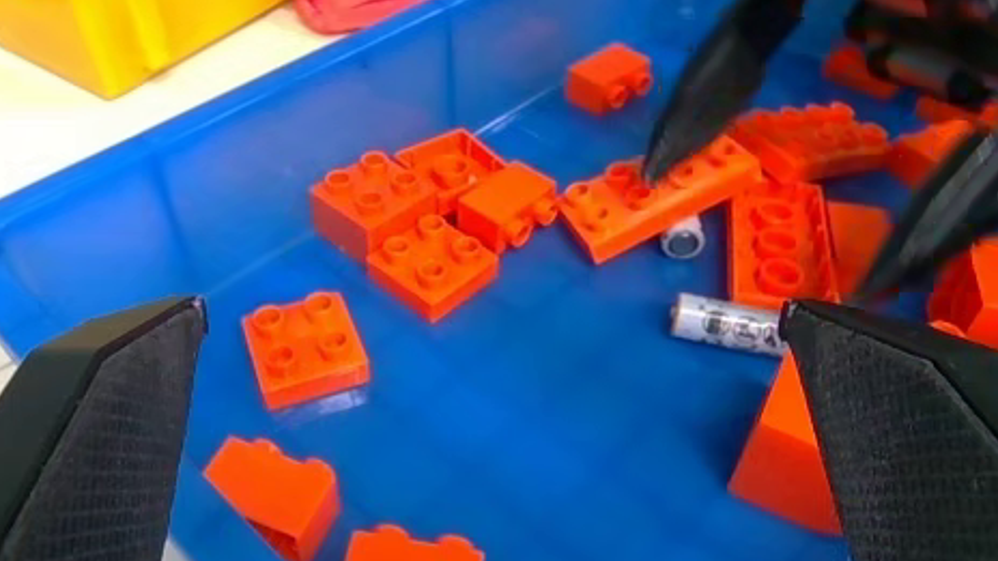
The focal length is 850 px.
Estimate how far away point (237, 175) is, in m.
0.259
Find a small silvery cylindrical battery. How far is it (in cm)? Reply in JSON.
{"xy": [706, 321], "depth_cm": 24.2}
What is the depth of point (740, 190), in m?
0.278
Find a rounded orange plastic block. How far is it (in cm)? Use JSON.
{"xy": [284, 495], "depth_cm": 20.0}
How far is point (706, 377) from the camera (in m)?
0.242
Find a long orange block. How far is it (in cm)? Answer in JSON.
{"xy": [616, 213], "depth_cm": 27.5}
